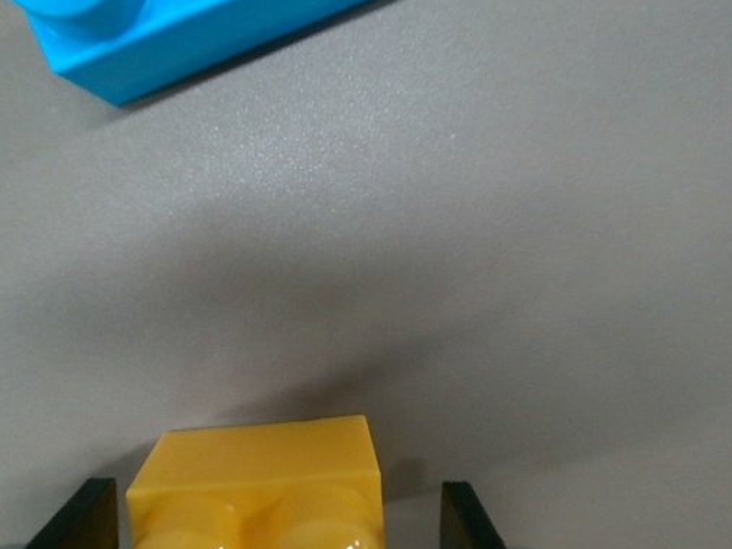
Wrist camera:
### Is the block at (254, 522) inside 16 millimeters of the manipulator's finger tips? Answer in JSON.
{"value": false}

